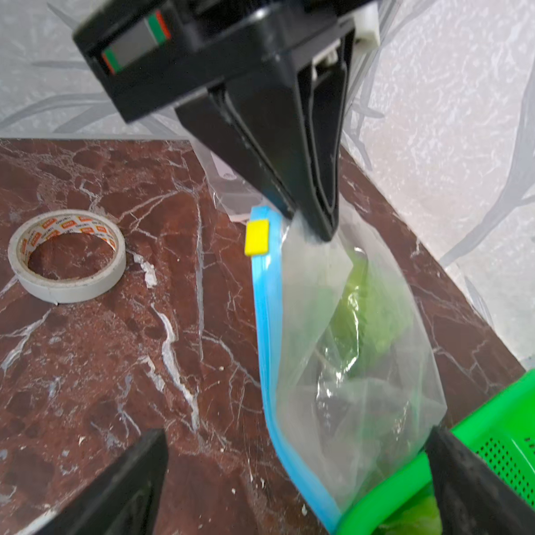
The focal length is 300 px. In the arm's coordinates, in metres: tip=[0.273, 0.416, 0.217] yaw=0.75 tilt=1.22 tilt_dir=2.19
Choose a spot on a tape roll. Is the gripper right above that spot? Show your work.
Tape roll: pixel (61, 221)
Where the gripper would land: (206, 510)
Error right in the picture ≈ -0.197 m
Error up in the picture ≈ 0.214 m
Picture right, in the arm's axes = (cos(yaw), sin(yaw)) = (cos(0.75), sin(0.75)) = (0.732, 0.682)
Picture up, in the arm's axes = (-sin(yaw), cos(yaw)) = (-0.682, 0.732)
Move = error right · picture right + error up · picture up = -0.197 · (0.732, 0.682) + 0.214 · (-0.682, 0.732) = (-0.290, 0.022) m
Goal = tip + move = (0.273, 0.416) + (-0.290, 0.022) = (-0.017, 0.438) m
Distance to move = √((-0.290)² + 0.022²) = 0.291 m
Lined up (within 0.02 m)? 0.291 ≥ 0.02, so no
